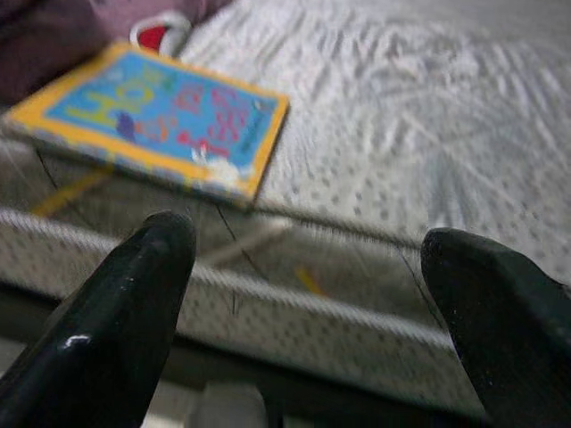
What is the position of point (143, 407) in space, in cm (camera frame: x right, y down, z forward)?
(-2.8, 3.8, 7.1)

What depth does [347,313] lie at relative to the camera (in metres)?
0.293

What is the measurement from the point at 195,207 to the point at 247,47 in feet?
0.913

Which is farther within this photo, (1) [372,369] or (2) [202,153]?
(1) [372,369]

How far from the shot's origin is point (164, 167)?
265mm

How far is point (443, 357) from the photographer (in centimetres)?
30.0

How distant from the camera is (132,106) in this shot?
11.90 inches

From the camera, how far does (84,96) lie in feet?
0.965

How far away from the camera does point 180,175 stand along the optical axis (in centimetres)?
26.4

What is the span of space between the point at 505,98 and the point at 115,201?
19.03 inches

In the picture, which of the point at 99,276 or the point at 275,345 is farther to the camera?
the point at 275,345

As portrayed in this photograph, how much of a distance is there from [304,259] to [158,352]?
0.206m

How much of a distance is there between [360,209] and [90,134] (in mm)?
215

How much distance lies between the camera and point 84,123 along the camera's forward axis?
27.5 centimetres

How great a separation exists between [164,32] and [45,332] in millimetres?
420

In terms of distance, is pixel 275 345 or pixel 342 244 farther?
pixel 275 345

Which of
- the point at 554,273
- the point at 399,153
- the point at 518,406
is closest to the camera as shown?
the point at 518,406

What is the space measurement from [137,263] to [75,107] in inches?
10.73

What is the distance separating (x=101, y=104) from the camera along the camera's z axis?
294 mm

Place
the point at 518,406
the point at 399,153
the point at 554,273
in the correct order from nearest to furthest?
the point at 518,406 < the point at 554,273 < the point at 399,153

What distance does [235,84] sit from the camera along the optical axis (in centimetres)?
37.0

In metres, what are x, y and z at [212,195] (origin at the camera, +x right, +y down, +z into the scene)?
(-0.054, -0.013, 0.266)

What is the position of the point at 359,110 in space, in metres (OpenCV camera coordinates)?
(0.079, -0.112, 0.392)
